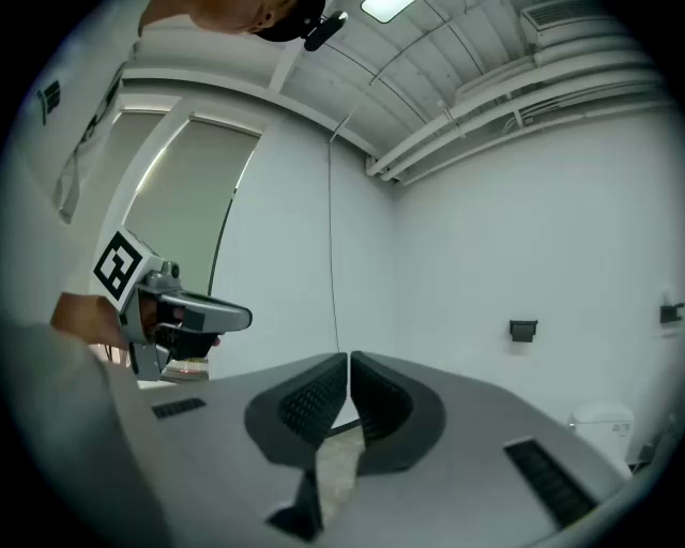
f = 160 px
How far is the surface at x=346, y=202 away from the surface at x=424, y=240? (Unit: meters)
0.806
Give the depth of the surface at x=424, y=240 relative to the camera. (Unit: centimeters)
144.4
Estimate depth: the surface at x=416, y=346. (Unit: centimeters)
130.0
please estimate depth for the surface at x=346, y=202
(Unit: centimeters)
137.2
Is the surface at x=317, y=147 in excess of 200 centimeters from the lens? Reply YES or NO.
NO
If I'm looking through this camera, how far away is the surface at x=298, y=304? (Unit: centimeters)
102.8
